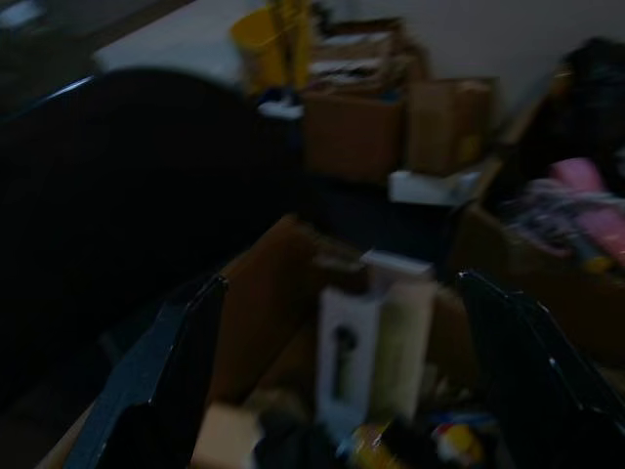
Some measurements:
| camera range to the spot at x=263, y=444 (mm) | 342 |
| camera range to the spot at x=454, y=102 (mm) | 888 |
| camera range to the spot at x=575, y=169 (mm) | 670 |
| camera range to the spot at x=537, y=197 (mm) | 639 |
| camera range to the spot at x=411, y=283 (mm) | 353 |
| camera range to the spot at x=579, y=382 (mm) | 67 |
